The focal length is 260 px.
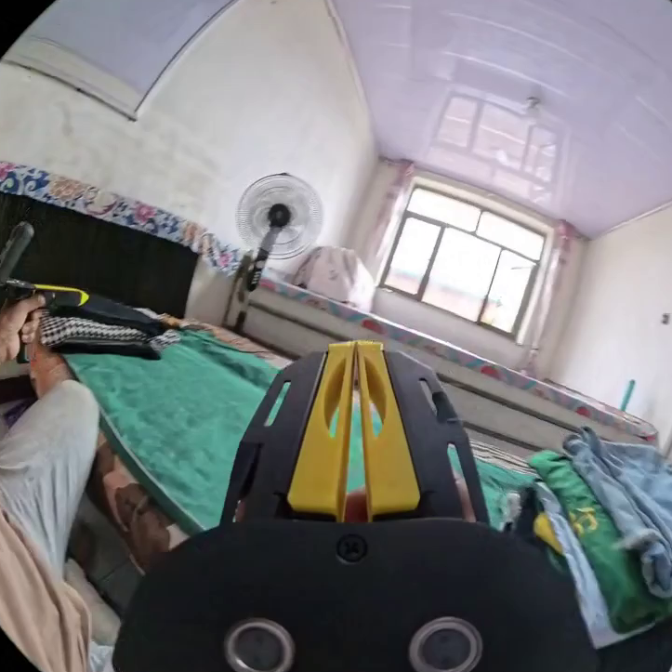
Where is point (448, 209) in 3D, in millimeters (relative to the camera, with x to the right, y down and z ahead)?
(2136, -2508, 4516)

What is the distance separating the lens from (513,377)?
198.2cm

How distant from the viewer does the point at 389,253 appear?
486.4cm

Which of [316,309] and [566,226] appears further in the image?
[566,226]

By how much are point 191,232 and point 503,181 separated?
16.482 ft

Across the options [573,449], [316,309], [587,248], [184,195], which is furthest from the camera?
[587,248]

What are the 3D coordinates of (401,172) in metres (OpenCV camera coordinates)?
(1.197, -3.174, 4.432)

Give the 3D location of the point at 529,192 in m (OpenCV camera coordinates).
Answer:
(3.477, -2.734, 3.612)

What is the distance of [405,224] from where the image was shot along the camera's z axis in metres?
4.756

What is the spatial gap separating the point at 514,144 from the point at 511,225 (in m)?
1.723

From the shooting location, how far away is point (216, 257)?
2092 millimetres

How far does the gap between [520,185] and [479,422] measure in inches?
171.68

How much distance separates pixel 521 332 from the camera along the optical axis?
407.7cm

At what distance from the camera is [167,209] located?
158.8cm

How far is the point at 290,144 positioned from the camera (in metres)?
2.415

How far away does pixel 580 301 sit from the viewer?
3515mm

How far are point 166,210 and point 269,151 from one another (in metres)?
1.230

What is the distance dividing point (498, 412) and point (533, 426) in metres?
0.415

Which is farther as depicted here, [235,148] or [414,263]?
[414,263]

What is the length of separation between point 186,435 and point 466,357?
2.110m

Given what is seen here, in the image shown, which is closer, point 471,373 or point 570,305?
point 471,373

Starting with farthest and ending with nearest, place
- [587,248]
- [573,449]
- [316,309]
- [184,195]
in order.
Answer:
[587,248] → [316,309] → [184,195] → [573,449]

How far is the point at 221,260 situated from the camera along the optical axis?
2.166 meters
